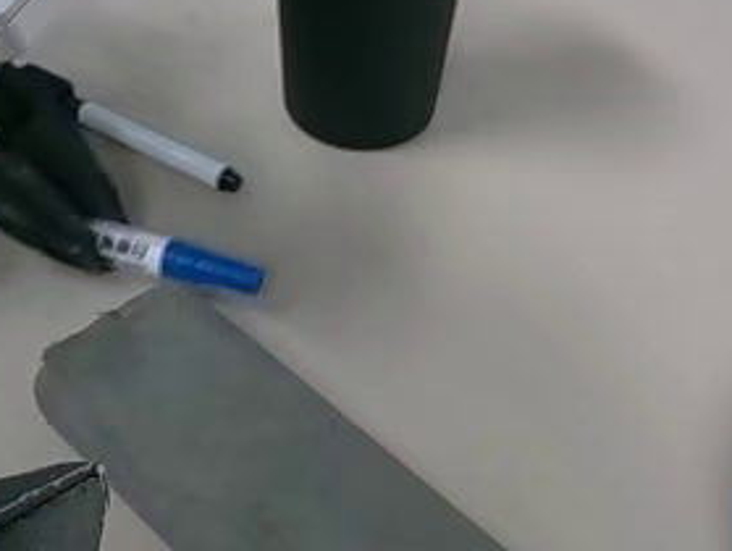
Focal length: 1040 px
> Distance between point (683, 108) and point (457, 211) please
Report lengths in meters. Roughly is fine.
Roughly 0.11 m.
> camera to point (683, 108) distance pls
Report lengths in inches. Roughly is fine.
Estimated at 16 in.
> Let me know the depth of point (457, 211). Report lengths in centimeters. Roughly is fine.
The depth is 36 cm.
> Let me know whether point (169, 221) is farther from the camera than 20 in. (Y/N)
N.
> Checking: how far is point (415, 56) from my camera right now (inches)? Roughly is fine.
Estimated at 14 in.
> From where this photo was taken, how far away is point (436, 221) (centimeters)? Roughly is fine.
Depth: 36 cm.
